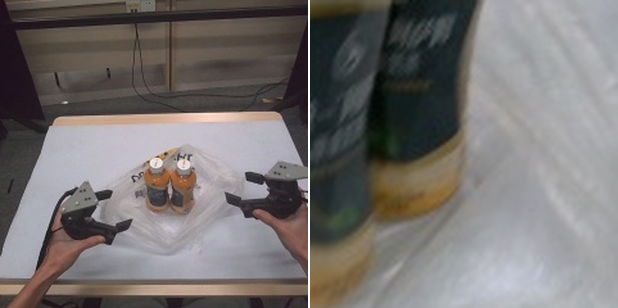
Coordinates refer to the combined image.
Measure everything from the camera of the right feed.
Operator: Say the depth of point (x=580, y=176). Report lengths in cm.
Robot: approximately 29.2 centimeters
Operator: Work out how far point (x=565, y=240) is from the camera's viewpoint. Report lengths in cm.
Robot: approximately 26.3 centimeters
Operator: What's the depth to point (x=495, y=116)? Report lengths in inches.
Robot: approximately 12.3 inches
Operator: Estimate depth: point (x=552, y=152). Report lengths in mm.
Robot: approximately 302 millimeters
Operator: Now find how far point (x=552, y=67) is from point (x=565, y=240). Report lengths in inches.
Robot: approximately 4.8 inches
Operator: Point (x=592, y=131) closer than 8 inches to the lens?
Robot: no
